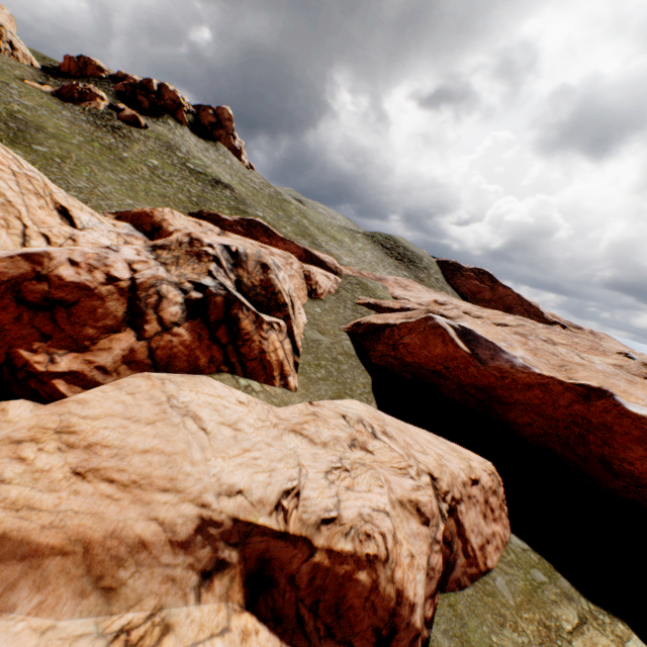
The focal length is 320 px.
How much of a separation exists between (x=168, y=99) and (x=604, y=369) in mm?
70396

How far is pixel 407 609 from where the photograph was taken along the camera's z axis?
874 centimetres

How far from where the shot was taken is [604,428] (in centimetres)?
2056

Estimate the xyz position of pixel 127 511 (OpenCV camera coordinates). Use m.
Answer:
(-5.04, 4.83, 8.33)

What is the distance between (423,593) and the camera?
9406 millimetres

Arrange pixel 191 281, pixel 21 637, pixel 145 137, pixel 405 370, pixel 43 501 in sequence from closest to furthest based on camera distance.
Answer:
1. pixel 21 637
2. pixel 43 501
3. pixel 191 281
4. pixel 405 370
5. pixel 145 137

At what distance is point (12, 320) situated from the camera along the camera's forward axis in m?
11.1

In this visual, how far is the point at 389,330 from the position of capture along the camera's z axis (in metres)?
26.4

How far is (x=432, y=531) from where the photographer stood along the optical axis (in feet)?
36.9

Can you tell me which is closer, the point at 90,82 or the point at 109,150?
the point at 109,150

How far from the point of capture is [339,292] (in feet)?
116

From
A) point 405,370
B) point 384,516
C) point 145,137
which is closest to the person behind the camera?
point 384,516

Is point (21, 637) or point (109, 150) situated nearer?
point (21, 637)

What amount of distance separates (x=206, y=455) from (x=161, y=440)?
1.46 metres

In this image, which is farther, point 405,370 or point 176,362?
point 405,370

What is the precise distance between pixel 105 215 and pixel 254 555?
1044 inches

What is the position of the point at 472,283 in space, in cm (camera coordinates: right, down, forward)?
(3002, -804, 6512)

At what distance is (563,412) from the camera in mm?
21703

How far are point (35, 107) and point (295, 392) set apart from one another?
155 ft

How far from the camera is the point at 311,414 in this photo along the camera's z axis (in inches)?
546

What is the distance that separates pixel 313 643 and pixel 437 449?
1017cm

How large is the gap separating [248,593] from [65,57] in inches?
3238

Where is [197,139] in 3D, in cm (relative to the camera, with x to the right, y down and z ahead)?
(-2230, -3269, 5731)
